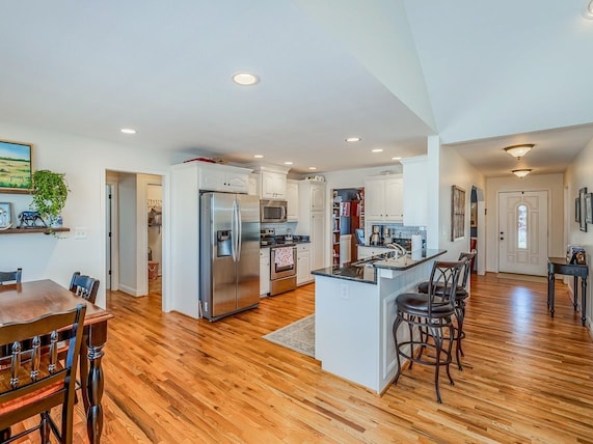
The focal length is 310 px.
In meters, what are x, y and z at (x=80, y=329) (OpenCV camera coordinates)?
(-1.02, 0.51, 1.46)

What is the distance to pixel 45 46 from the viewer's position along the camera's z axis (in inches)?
67.1

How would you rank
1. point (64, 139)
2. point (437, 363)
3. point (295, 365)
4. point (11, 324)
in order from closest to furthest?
point (11, 324)
point (437, 363)
point (295, 365)
point (64, 139)

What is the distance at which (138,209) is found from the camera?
5.18 meters

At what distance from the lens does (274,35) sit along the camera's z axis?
1626mm

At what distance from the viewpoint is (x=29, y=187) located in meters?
3.17

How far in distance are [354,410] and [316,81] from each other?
2350mm

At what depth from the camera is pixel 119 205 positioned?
18.0ft

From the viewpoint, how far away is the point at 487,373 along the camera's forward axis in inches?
111

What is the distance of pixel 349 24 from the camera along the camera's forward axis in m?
1.78

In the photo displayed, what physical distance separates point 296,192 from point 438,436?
487cm

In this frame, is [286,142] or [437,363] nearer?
[437,363]

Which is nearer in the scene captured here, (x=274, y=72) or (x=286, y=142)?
(x=274, y=72)

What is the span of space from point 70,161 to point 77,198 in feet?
1.40

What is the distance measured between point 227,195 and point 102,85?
2151 millimetres

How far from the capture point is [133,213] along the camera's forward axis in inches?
205

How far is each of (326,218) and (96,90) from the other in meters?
5.03

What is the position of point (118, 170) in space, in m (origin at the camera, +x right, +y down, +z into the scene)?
(-2.28, -0.66, 3.97)

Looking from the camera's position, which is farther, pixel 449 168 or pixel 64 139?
pixel 449 168

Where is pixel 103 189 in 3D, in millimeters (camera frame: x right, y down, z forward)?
(-2381, -403, 3807)

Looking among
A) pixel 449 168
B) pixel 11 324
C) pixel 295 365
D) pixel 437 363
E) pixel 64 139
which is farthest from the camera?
pixel 449 168

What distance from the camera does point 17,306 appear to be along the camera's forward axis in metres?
1.97

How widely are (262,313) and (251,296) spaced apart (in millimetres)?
319
